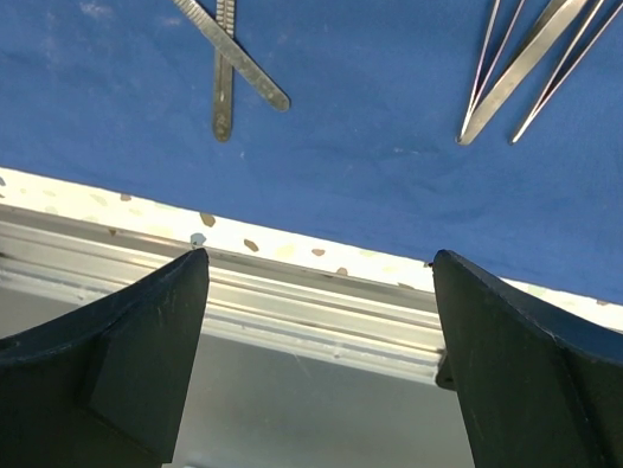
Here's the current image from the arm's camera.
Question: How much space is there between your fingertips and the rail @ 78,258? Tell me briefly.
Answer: Around 0.328 m to the rail @ 78,258.

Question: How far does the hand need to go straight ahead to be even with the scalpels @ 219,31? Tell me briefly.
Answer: Still 0.138 m.

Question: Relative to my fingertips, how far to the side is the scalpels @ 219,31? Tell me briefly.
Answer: Best guess: 0.052 m to the left.

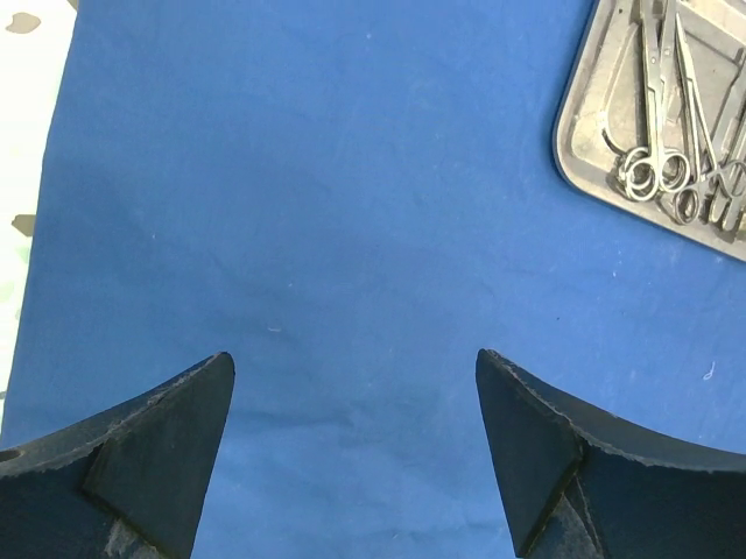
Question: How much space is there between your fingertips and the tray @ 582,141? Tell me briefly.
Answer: Around 0.231 m to the tray @ 582,141.

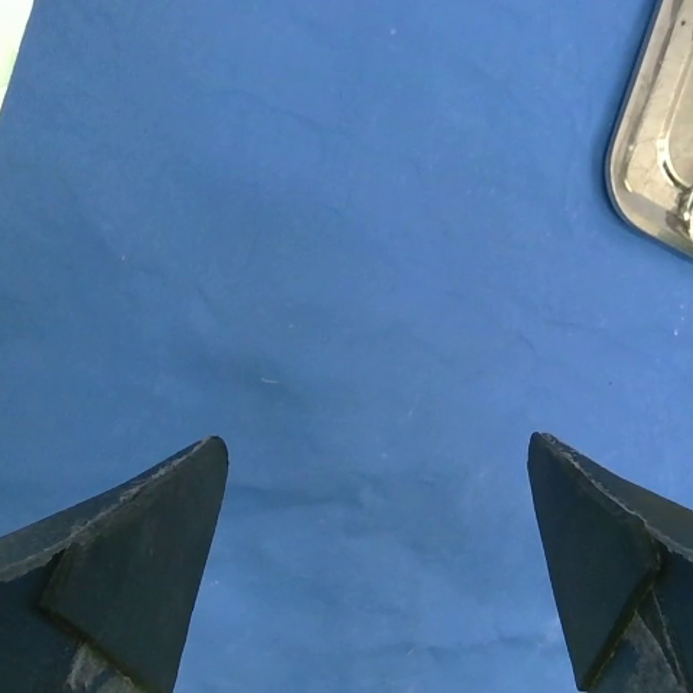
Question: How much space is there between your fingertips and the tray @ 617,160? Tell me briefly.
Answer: Around 0.226 m to the tray @ 617,160.

